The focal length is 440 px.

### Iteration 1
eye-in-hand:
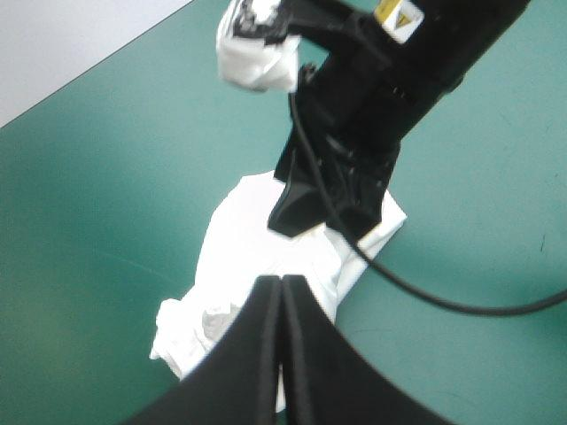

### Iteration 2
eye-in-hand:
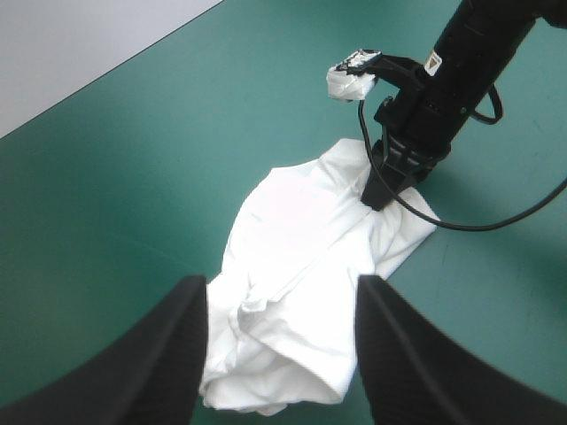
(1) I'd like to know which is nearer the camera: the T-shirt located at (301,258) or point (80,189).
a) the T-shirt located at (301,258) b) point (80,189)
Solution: a) the T-shirt located at (301,258)
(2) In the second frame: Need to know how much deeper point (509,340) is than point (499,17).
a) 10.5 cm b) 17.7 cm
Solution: a) 10.5 cm
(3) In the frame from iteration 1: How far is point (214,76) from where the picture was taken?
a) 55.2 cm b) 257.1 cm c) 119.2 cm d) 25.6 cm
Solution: a) 55.2 cm
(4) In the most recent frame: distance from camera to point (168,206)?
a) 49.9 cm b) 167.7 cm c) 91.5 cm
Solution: a) 49.9 cm
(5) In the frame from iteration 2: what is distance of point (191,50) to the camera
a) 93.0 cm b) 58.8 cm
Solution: b) 58.8 cm
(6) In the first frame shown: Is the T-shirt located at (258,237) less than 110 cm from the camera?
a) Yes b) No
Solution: a) Yes
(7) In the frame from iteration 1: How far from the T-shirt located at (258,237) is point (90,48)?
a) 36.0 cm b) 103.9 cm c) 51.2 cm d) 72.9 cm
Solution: a) 36.0 cm
